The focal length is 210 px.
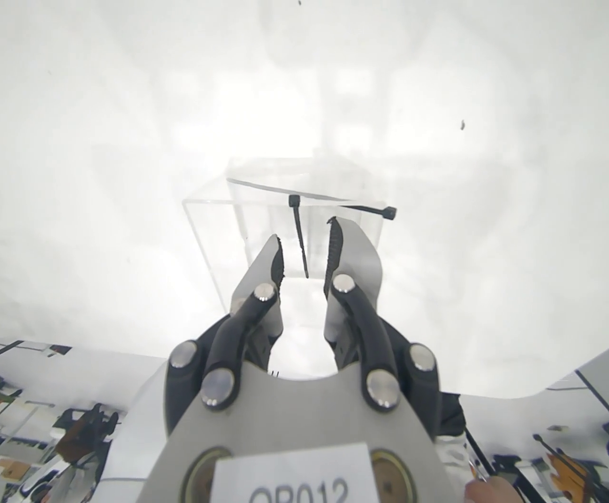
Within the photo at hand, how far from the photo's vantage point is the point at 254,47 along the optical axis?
0.09 meters

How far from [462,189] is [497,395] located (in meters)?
0.28

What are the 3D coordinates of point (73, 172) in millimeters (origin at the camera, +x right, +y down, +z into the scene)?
(-152, -53, 148)

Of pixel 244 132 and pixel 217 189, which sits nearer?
pixel 244 132

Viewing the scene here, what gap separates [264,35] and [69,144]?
138mm

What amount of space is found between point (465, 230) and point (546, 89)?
7.6 centimetres

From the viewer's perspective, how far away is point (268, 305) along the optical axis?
0.09m

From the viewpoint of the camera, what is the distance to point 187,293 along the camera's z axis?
0.22 metres

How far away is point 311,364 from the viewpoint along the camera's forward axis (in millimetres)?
269

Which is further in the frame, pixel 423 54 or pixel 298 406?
pixel 423 54

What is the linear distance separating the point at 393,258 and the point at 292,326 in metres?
0.13

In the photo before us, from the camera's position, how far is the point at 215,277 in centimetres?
19.8

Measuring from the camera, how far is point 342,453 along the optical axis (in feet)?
0.16

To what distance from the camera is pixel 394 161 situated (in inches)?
4.37

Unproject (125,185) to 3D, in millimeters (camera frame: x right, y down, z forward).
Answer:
(-120, -45, 150)

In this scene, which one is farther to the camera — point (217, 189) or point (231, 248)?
point (231, 248)

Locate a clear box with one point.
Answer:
(208,237)

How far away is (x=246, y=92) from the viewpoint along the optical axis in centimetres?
10.2
